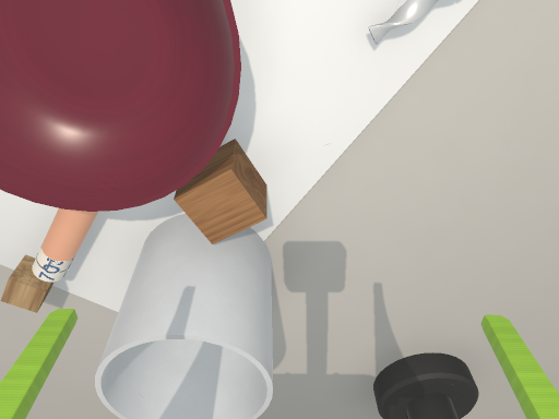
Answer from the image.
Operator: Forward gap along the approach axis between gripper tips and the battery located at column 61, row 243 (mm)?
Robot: roughly 134 millimeters
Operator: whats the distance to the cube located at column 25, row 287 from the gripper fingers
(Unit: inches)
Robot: roughly 9.6 inches
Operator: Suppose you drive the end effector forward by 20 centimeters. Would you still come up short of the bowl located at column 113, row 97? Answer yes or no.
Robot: no
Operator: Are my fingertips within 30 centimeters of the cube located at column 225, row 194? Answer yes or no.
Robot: yes
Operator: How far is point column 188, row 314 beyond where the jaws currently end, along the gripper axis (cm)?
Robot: roughly 7.2 centimeters
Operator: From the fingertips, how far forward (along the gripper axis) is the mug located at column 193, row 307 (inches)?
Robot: roughly 3.0 inches
